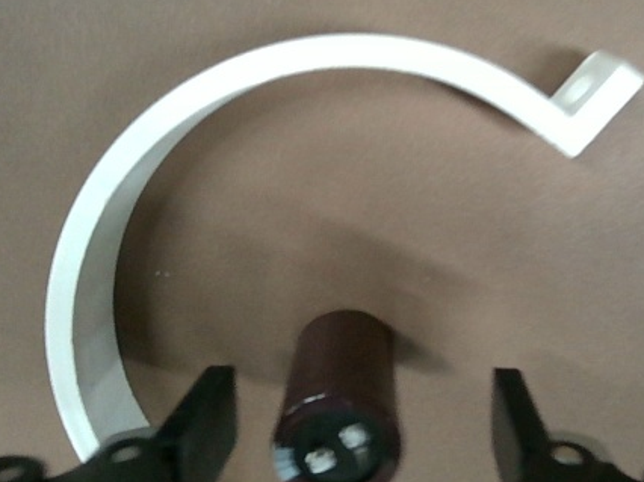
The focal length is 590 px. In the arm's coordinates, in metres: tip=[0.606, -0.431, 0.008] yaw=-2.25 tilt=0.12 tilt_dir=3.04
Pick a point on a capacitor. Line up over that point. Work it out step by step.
Capacitor: at (339, 434)
Where the gripper would land: (362, 413)
Error right in the picture ≈ -0.005 m
Error up in the picture ≈ 0.017 m (as if seen from straight overhead; perspective puts the point's pixel below the landing spot)
Picture right, in the arm's axes = (cos(yaw), sin(yaw)) = (cos(-2.25), sin(-2.25)) = (-0.628, -0.778)
Picture up, in the arm's axes = (-sin(yaw), cos(yaw)) = (0.778, -0.628)
Move = error right × picture right + error up × picture up = -0.005 × (-0.628, -0.778) + 0.017 × (0.778, -0.628) = (0.016, -0.007) m
New position = tip + move = (0.606, -0.431) + (0.016, -0.007) = (0.622, -0.438) m
Length of the move = √(0.016² + (-0.007)²) = 0.017 m
Already lined up (within 0.02 m)? 0.017 < 0.02, so yes
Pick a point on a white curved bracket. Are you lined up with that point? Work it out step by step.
White curved bracket: at (97, 404)
Where the gripper would land: (362, 413)
Error right in the picture ≈ -0.069 m
Error up in the picture ≈ 0.010 m
Picture right, in the arm's axes = (cos(yaw), sin(yaw)) = (cos(-2.25), sin(-2.25)) = (-0.628, -0.778)
Picture up, in the arm's axes = (-sin(yaw), cos(yaw)) = (0.778, -0.628)
Move = error right × picture right + error up × picture up = -0.069 × (-0.628, -0.778) + 0.010 × (0.778, -0.628) = (0.051, 0.047) m
New position = tip + move = (0.606, -0.431) + (0.051, 0.047) = (0.657, -0.384) m
Length of the move = √(0.051² + 0.047²) = 0.069 m
Lined up (within 0.02 m)? 0.069 ≥ 0.02, so no
